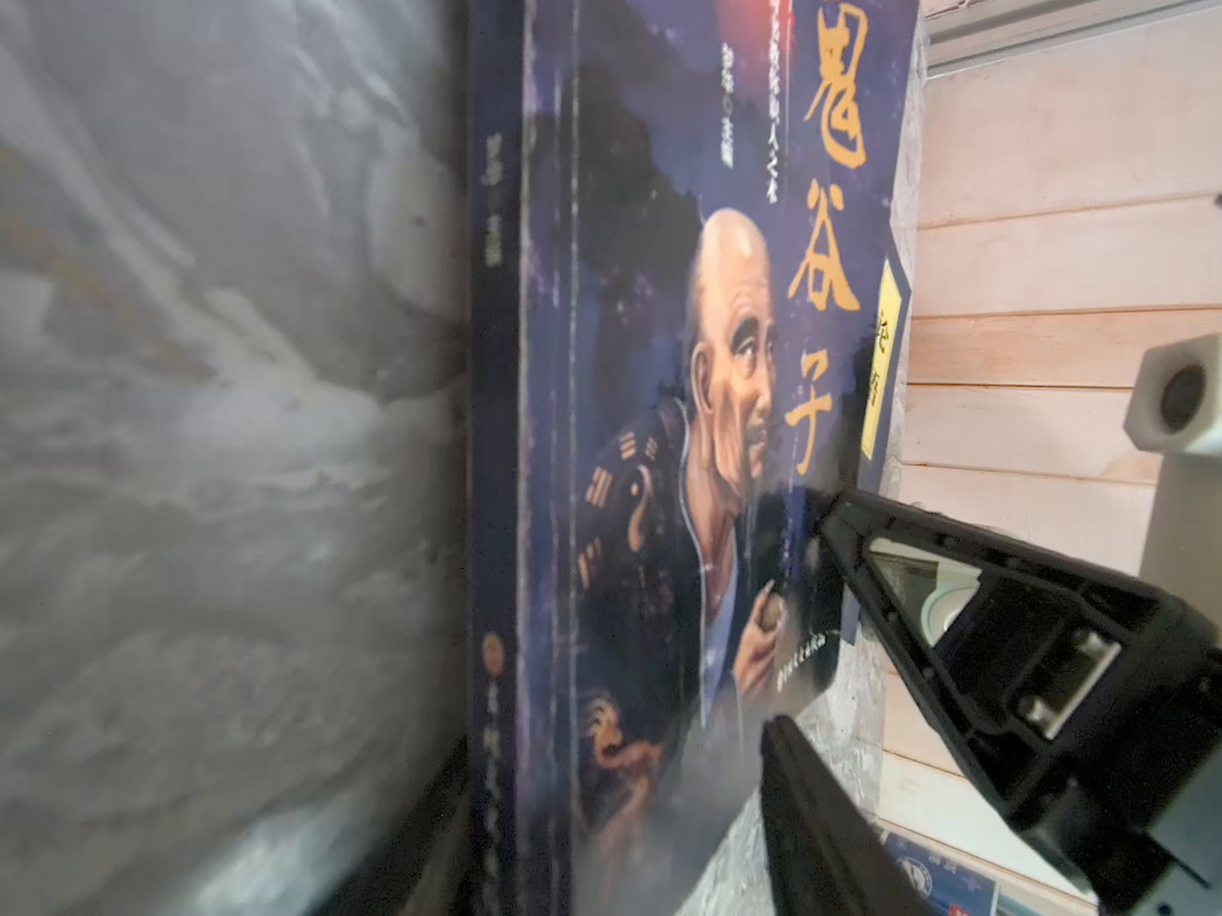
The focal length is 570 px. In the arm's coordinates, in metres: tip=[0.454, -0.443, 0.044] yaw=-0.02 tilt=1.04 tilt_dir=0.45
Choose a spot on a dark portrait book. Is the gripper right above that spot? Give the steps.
Dark portrait book: pixel (688, 46)
Spot straight below the gripper: (607, 732)
Error right in the picture ≈ 0.016 m
Error up in the picture ≈ 0.111 m
Picture right, in the arm's axes = (cos(yaw), sin(yaw)) = (cos(-0.02), sin(-0.02)) = (1.000, -0.020)
Picture up, in the arm's axes = (-sin(yaw), cos(yaw)) = (0.020, 1.000)
Move = error right · picture right + error up · picture up = 0.016 · (1.000, -0.020) + 0.111 · (0.020, 1.000) = (0.018, 0.111) m
Target = tip + move = (0.454, -0.443) + (0.018, 0.111) = (0.472, -0.332) m
Length of the move = √(0.018² + 0.111²) = 0.112 m
Lined up (within 0.02 m)? 0.112 ≥ 0.02, so no
